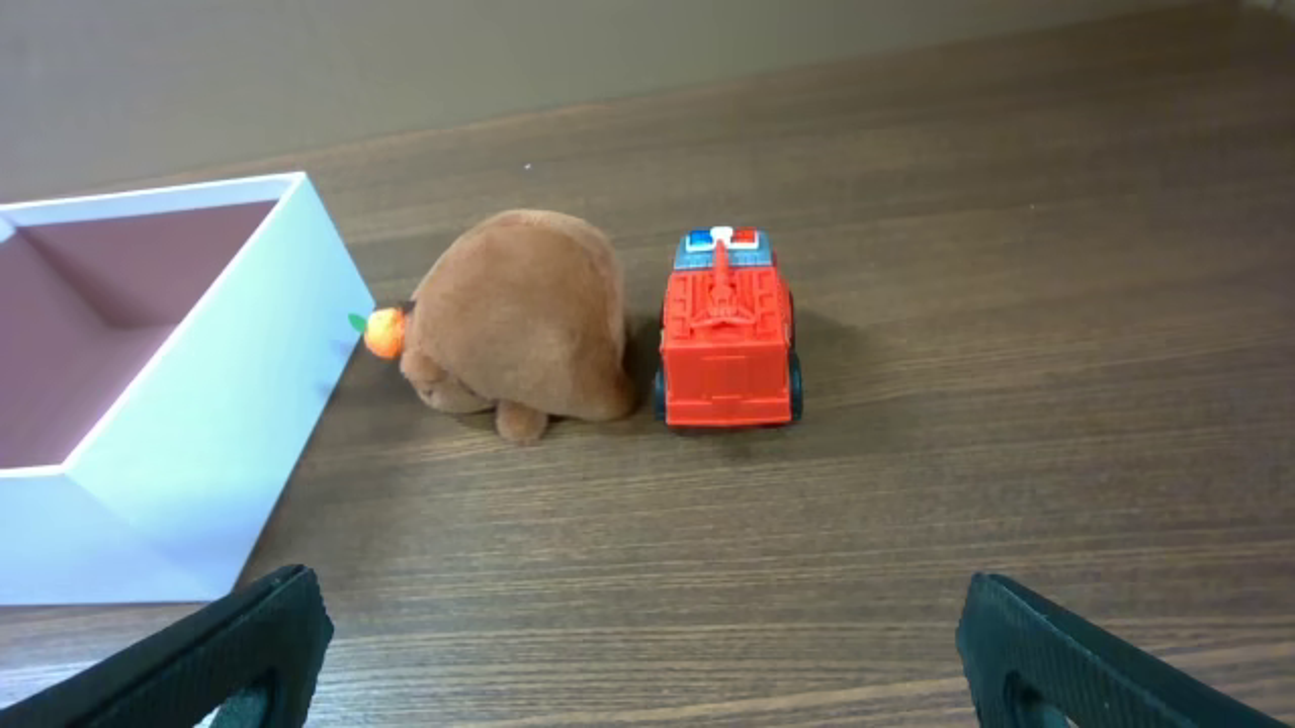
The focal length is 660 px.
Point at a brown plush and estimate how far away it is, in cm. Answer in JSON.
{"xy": [514, 330], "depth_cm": 26.9}
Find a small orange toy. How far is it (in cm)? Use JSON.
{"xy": [385, 326], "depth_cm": 31.1}
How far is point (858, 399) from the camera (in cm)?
30.1
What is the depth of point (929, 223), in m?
0.390
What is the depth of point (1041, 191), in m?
0.399
